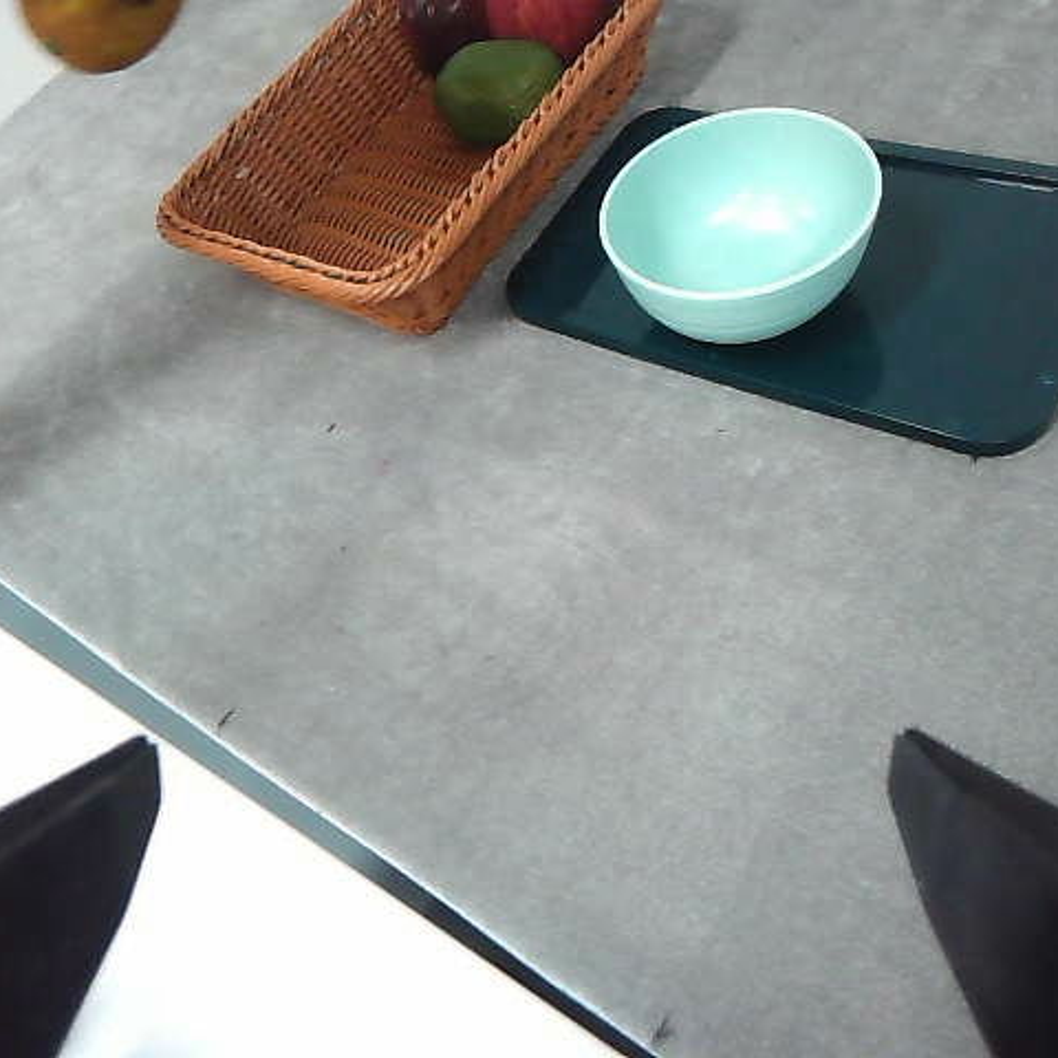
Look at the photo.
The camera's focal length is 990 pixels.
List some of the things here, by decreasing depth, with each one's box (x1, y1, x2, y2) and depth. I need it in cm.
brown wicker basket: [159, 0, 661, 333]; 60.4 cm
green avocado: [434, 40, 564, 145]; 53.6 cm
mint green bowl: [600, 108, 882, 344]; 48.3 cm

